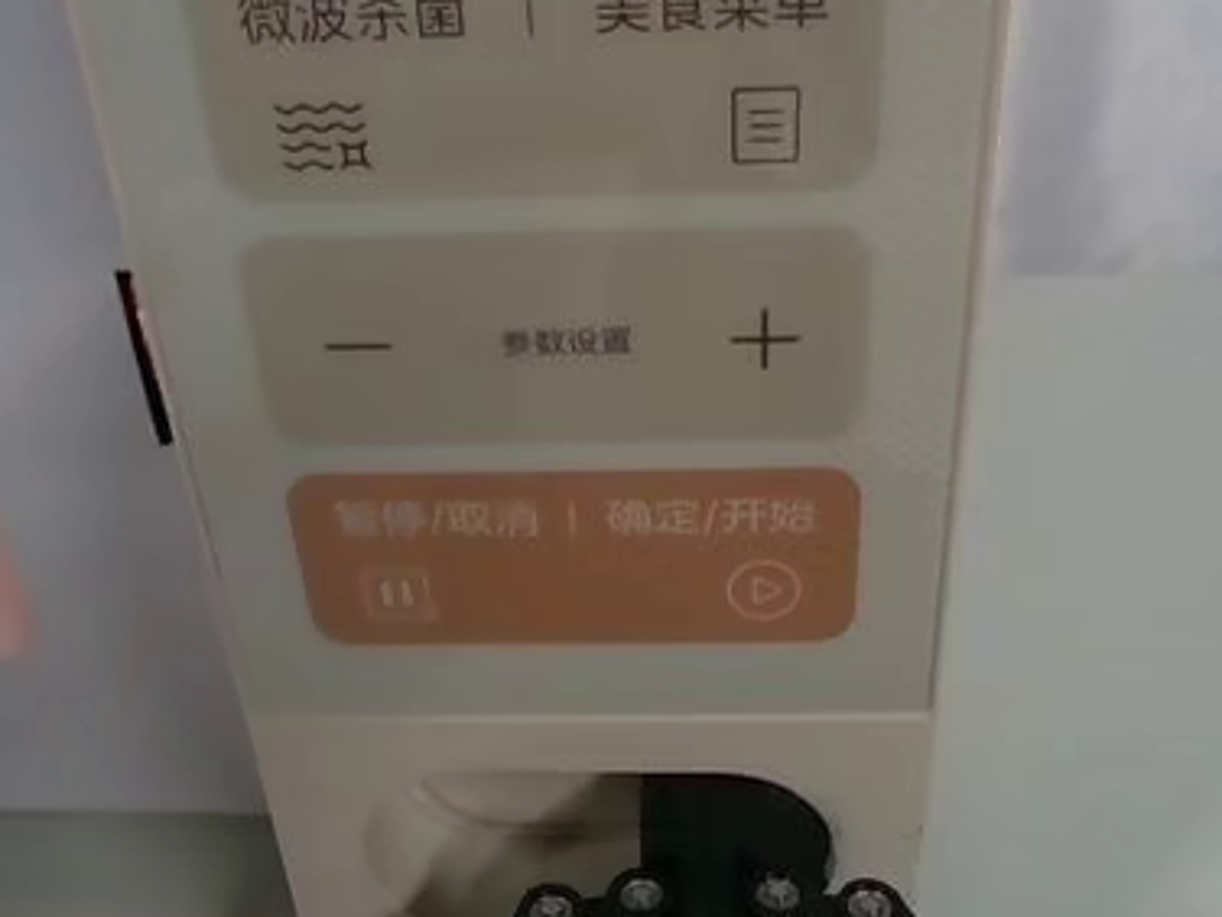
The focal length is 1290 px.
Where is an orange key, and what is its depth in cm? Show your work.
Position in the image: (576, 554)
Endpoints: (301, 563), (856, 554)
Span in the image = √((856 − 301)² + (563 − 554)²) = 555 px
True span ≈ 5.9 cm
Distance = focal length × true span ÷ span in the image = 1290 × 5.9 ÷ 555 = 13.7 cm
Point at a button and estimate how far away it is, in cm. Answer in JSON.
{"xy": [450, 840], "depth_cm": 15.9}
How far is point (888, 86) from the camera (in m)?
0.11
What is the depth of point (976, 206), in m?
0.12
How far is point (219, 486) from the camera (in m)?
0.13
